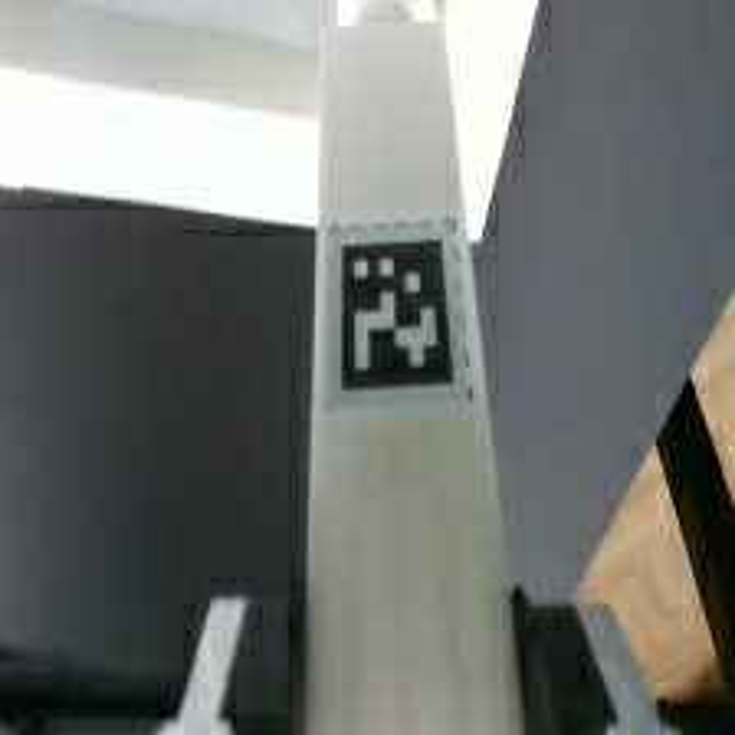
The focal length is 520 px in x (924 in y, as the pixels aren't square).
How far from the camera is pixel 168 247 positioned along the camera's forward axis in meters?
0.235

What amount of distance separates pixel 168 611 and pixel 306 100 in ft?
0.886

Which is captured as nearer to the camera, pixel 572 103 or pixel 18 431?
pixel 572 103

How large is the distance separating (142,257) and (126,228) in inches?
0.41

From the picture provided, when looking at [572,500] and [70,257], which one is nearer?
[70,257]

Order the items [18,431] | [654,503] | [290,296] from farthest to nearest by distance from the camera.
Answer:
[654,503] > [18,431] > [290,296]

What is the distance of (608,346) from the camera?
282mm

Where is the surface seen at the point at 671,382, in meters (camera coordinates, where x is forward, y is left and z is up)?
(0.299, -0.171, -0.007)

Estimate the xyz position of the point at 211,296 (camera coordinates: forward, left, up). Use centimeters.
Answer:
(24.9, 7.7, 1.7)

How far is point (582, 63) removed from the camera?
0.209 m

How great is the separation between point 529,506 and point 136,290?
24.9 cm

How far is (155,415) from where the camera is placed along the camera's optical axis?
0.926 ft

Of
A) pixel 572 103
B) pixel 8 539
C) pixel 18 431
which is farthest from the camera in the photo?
pixel 8 539

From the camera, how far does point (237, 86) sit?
0.186m

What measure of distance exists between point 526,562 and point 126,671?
0.311 meters

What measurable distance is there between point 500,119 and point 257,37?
0.091m

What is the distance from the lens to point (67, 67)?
177 mm

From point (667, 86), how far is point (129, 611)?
37.0 centimetres

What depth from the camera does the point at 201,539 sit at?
0.337 m

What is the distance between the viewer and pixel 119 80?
17.9 cm

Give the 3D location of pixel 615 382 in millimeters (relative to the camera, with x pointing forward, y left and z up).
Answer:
(295, -138, -7)

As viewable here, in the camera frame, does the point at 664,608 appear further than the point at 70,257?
Yes

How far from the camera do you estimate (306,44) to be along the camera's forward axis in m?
0.197
